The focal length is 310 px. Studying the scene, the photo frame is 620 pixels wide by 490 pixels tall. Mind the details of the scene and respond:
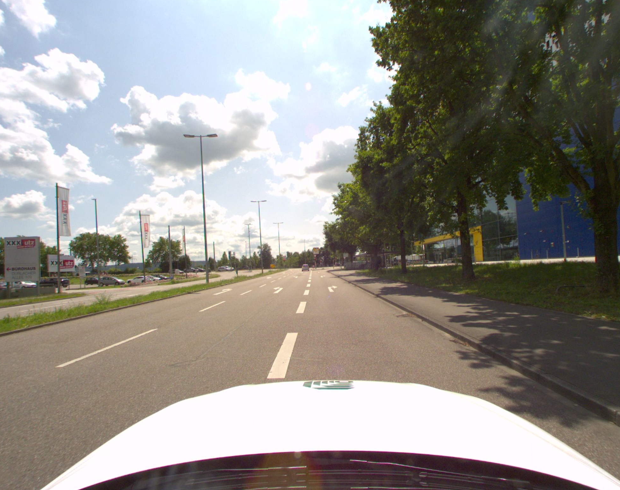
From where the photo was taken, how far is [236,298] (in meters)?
15.4

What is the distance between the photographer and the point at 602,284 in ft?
28.8

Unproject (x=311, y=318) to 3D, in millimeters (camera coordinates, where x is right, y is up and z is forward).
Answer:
(55, -2132, 8936)

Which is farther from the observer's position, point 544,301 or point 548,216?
point 548,216

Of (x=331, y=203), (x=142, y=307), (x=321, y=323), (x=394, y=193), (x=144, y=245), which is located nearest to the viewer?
(x=321, y=323)

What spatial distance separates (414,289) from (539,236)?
25.6 metres

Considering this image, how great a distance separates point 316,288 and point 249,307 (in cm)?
882

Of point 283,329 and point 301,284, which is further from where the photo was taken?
point 301,284

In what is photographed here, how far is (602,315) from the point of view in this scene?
6.22 meters

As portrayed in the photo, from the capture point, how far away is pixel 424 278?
20299 mm

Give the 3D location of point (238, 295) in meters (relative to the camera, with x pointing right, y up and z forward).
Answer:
(-3.95, -2.76, 17.10)

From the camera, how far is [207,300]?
14.8 m

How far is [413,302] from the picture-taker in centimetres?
1046

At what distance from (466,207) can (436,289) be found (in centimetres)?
755

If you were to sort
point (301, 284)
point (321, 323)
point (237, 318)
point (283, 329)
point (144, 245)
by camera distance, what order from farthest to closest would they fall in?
point (144, 245), point (301, 284), point (237, 318), point (321, 323), point (283, 329)

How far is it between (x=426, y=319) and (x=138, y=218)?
167 ft

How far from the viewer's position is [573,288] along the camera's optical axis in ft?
33.9

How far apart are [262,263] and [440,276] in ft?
118

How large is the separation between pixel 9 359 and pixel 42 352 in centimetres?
49

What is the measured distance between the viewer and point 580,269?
42.4 feet

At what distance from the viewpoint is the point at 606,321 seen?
5820mm

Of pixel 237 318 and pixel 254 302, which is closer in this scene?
pixel 237 318

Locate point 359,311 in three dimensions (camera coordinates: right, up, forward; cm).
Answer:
(162, -218, 1000)
